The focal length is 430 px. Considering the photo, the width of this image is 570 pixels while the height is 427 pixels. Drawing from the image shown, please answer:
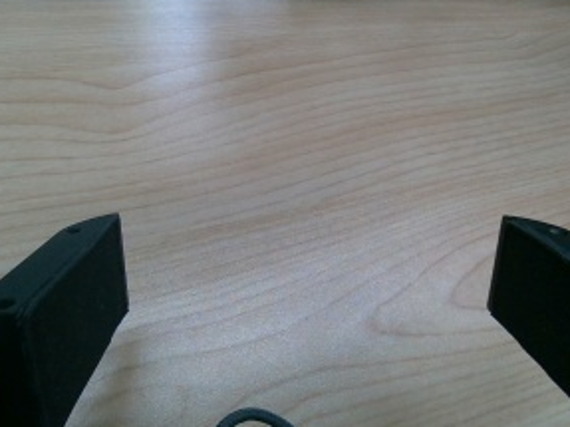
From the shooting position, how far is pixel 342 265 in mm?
134

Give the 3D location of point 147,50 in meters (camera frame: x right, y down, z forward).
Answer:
(-0.059, -0.070, 0.182)

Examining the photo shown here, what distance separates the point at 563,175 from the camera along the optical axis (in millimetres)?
179

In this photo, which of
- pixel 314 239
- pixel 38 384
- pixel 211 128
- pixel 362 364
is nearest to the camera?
pixel 38 384

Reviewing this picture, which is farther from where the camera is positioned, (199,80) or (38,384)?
(199,80)

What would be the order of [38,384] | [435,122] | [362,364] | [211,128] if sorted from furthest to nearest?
[435,122] → [211,128] → [362,364] → [38,384]

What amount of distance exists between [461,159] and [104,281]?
14.3cm

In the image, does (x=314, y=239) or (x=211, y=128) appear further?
(x=211, y=128)

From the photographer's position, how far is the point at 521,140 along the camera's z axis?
18.8cm

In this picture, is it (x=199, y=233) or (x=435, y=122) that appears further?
(x=435, y=122)

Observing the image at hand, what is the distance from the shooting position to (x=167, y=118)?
0.524ft

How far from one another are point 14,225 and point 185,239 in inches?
1.95

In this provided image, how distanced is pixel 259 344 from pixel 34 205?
0.261 feet

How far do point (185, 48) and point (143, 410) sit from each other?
14.8cm

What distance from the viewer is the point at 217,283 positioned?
4.87 inches

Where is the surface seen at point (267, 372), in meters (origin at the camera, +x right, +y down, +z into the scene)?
(-0.005, 0.041, 0.111)

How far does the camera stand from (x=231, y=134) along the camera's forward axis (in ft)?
0.53

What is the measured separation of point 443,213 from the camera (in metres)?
0.15

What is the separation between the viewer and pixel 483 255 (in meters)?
0.15

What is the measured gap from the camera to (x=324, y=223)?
0.14 meters

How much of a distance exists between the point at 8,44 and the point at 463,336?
0.20 metres

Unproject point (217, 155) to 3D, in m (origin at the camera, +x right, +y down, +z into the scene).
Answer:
(-0.024, -0.021, 0.153)

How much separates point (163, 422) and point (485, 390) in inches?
3.34
